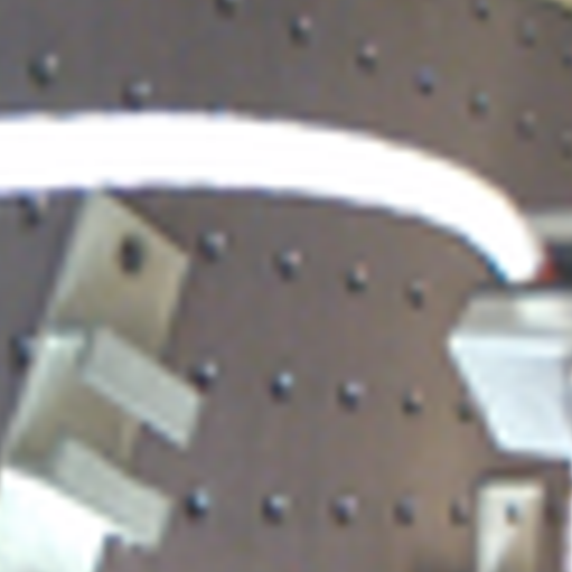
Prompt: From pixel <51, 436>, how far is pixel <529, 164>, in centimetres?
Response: 18.7 cm or so.

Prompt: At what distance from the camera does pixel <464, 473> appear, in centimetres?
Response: 30.5 cm, roughly.

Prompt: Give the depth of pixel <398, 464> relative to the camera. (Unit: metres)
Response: 0.287 m or so.

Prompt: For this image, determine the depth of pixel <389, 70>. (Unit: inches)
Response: The depth is 11.4 in.

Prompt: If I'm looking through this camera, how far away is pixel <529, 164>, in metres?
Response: Depth: 0.329 m.

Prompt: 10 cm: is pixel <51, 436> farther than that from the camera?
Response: Yes

